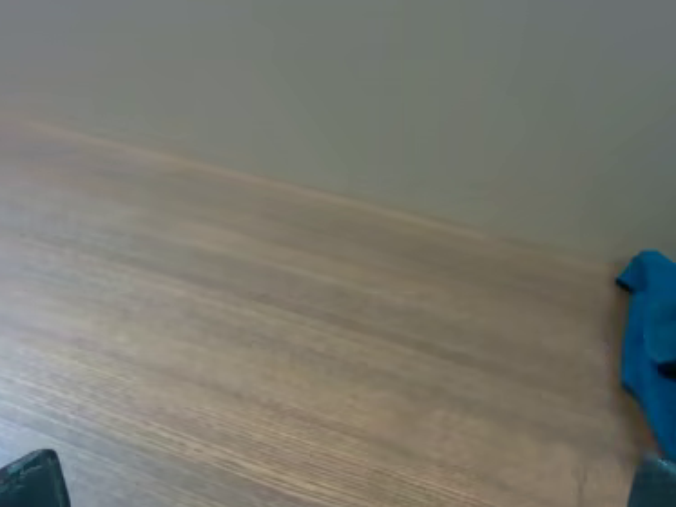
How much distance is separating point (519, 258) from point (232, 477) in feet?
1.208

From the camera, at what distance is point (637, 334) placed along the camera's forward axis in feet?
1.455

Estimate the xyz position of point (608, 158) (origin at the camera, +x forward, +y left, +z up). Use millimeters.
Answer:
(545, -255, 90)

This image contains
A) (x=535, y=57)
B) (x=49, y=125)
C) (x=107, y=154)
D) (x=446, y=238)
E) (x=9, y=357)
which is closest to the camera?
(x=9, y=357)

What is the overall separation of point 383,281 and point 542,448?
0.196 m

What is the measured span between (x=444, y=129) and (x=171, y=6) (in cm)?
30.4

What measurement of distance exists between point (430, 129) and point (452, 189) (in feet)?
0.217

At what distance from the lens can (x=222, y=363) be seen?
1.254ft

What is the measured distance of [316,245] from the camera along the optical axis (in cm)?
53.8

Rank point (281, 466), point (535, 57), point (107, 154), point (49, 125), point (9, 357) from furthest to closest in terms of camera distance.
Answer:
1. point (49, 125)
2. point (107, 154)
3. point (535, 57)
4. point (9, 357)
5. point (281, 466)

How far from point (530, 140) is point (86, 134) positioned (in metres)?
0.502

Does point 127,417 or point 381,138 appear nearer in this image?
point 127,417

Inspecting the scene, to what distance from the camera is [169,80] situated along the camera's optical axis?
0.646 meters

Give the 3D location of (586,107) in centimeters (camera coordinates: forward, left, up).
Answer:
(53.1, -22.8, 13.4)

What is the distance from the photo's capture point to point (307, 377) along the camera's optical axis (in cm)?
37.9

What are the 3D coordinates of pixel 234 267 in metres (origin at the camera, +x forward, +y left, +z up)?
(0.488, 0.084, -0.011)

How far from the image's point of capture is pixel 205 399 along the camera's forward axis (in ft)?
1.156

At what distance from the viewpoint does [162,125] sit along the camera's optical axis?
0.674 metres

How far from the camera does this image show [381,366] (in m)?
0.398

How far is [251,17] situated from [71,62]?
0.229 m

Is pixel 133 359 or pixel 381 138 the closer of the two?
pixel 133 359

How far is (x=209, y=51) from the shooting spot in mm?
617

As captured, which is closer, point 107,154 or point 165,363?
point 165,363
